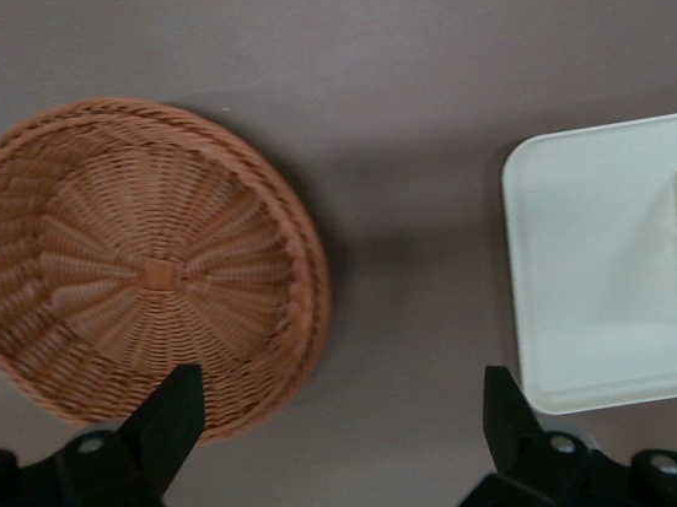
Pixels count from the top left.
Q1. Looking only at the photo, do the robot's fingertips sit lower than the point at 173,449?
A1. No.

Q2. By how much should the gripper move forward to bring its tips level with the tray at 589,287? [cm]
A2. 25.4 centimeters.

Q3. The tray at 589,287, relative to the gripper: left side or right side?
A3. Right.

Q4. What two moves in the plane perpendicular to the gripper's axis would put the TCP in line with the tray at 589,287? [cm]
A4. Right by 19.7 centimeters, down by 5.2 centimeters.

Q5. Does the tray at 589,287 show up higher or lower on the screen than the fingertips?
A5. Higher.

